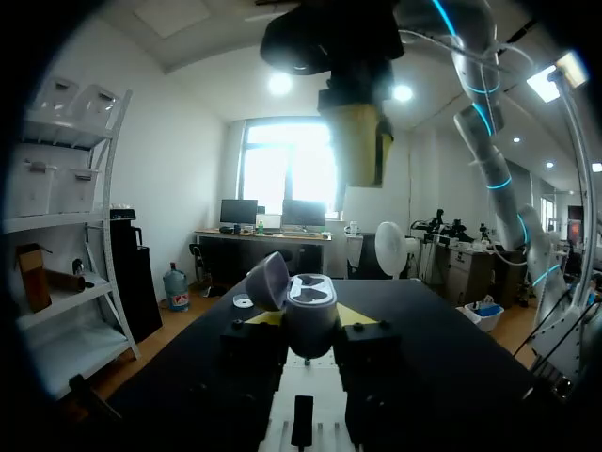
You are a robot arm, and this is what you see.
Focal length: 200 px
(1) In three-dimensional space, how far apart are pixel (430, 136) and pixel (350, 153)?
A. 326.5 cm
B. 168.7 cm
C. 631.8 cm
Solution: A.
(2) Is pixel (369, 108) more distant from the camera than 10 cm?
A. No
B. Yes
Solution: A.
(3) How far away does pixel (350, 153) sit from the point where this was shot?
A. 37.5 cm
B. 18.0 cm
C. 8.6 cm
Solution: C.
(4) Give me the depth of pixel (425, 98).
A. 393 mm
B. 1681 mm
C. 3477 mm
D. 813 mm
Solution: B.
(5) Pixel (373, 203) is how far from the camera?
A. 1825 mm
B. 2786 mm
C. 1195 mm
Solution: B.
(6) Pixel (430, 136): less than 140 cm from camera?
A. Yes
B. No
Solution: B.
